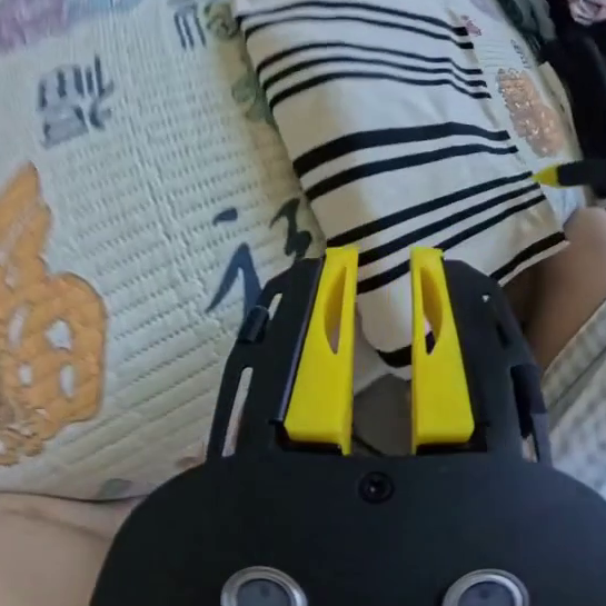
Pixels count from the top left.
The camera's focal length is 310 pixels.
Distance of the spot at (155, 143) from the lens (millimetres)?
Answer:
It's about 227 millimetres away.
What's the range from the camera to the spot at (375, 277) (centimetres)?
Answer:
Close to 24.1 centimetres.
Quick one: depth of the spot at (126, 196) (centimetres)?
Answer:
Close to 22.1 centimetres.
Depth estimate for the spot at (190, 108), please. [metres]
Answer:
Roughly 0.234 metres from the viewpoint.
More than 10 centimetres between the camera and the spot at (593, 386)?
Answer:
yes
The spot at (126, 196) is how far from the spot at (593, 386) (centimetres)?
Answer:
It's about 55.2 centimetres.
